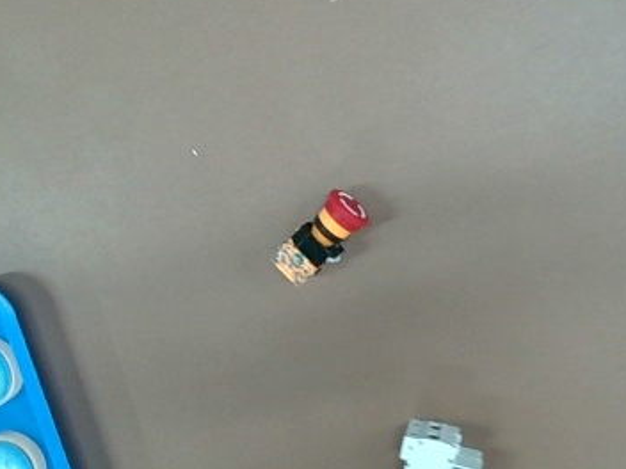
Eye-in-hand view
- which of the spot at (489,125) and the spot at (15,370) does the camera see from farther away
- Looks like the spot at (15,370).
